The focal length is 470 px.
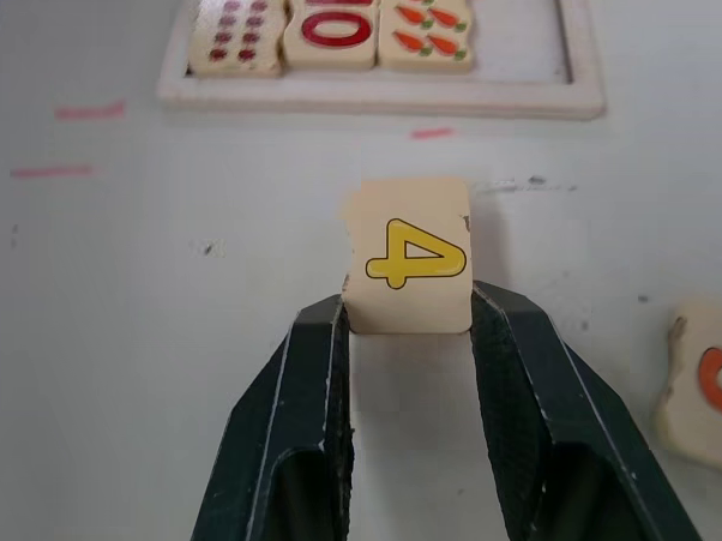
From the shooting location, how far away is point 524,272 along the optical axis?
0.115 meters

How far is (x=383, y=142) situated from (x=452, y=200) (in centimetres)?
3.7

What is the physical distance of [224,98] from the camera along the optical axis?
0.136m

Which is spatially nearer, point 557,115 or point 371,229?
point 371,229

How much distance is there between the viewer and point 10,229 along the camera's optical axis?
0.409 feet

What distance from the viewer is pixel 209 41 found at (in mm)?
142

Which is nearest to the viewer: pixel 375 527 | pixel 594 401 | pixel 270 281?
pixel 594 401

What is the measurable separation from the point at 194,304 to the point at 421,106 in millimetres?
82

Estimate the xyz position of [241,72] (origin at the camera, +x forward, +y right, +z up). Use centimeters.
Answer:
(13.6, -3.5, 5.8)

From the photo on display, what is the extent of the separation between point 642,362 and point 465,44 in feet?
0.322

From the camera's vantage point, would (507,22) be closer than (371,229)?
No

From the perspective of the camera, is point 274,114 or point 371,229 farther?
point 274,114

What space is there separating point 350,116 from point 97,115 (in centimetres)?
7.5

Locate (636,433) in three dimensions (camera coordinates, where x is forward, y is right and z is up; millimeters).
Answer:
(60, 36, -21)

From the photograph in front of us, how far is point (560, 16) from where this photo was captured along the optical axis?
0.144 meters

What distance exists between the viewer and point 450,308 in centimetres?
9.6

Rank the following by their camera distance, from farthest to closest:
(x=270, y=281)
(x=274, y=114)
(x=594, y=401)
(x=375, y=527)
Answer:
(x=274, y=114), (x=270, y=281), (x=375, y=527), (x=594, y=401)

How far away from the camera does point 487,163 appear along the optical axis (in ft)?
0.417

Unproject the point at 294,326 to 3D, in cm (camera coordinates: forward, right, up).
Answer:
(8.2, -1.2, -1.0)

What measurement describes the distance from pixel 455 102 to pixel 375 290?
0.066 m

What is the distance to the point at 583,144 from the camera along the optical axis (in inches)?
5.04

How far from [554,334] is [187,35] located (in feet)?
0.458

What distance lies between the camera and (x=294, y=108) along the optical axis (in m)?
0.135
